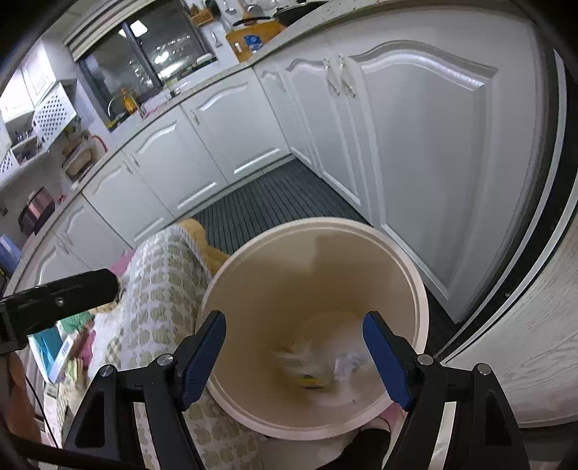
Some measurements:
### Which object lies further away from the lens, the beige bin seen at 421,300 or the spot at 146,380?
the beige bin seen at 421,300

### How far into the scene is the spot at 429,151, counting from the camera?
300 mm

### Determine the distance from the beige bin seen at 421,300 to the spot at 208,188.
1444 mm

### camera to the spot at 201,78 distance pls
1206 mm

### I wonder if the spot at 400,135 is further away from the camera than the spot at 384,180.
no

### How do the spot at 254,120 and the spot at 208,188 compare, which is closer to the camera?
the spot at 254,120

